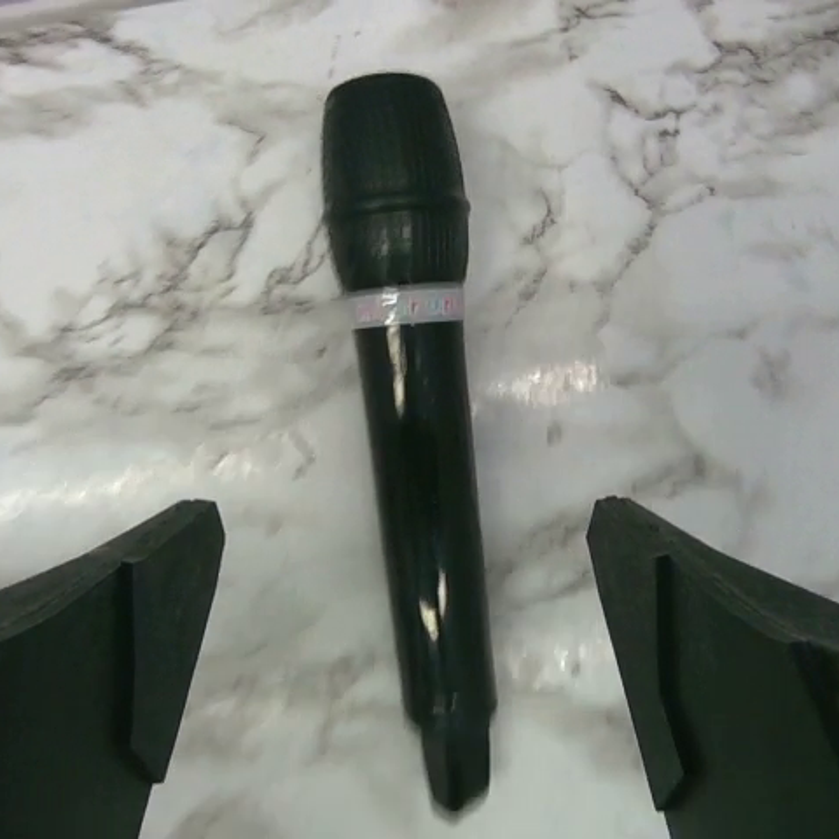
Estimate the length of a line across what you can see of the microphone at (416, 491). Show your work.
Actual size ≈ 23.2 cm
Edge pixels: (386, 73), (439, 804)
Size in pixels = √((439 - 386)² + (804 - 73)²) = 733 px
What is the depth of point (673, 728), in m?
0.102
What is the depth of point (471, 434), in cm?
21.6
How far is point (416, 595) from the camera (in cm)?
21.4
